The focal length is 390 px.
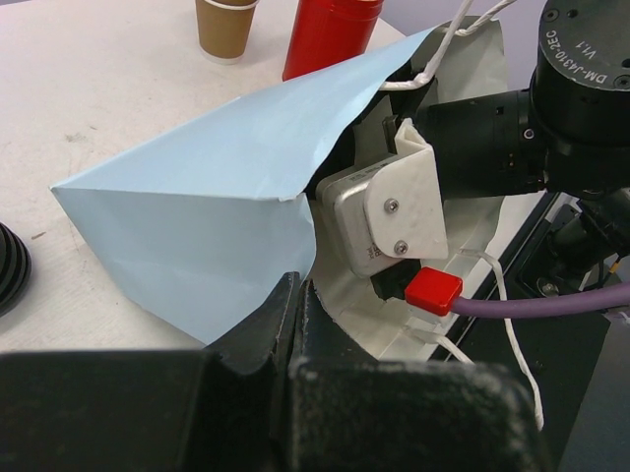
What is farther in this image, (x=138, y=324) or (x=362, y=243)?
(x=138, y=324)

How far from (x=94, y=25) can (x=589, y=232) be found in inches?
27.67

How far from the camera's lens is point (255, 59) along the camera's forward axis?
23.02 inches

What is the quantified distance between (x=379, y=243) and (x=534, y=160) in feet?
0.330

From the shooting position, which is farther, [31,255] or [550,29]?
[31,255]

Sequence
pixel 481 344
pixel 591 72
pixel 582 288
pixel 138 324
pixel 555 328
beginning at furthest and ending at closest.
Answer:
1. pixel 582 288
2. pixel 555 328
3. pixel 481 344
4. pixel 138 324
5. pixel 591 72

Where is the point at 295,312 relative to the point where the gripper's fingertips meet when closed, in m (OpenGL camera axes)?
(0.000, -0.002, 0.045)

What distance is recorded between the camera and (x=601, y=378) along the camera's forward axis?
0.427m

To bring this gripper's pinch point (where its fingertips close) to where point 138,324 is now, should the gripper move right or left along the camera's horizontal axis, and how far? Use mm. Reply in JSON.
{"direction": "left", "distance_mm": 148}

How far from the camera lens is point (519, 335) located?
43.1 centimetres

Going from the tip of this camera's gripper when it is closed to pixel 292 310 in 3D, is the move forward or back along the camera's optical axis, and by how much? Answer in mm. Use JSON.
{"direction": "back", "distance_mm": 43}

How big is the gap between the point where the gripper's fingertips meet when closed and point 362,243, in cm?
3.2

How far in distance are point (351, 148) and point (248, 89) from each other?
0.384 meters

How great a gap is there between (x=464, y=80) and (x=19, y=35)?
1.811 ft

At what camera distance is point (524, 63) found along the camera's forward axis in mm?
683

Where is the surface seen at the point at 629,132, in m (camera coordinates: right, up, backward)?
(0.123, 0.042, -0.149)

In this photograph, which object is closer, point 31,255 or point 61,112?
point 31,255

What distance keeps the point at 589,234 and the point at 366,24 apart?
373mm

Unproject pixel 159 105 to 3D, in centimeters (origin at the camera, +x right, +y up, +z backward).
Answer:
(-19.2, 17.0, -48.4)

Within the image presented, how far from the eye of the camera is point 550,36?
0.131 metres

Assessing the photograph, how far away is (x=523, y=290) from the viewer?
0.468 metres

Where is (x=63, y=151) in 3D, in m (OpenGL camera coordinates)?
(-0.269, 0.095, -0.412)

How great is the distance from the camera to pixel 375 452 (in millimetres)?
29

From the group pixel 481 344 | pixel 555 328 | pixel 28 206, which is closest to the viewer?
pixel 28 206

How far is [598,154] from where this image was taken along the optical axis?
0.176 metres

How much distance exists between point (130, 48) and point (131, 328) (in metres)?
0.401

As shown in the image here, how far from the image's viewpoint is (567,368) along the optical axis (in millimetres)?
423
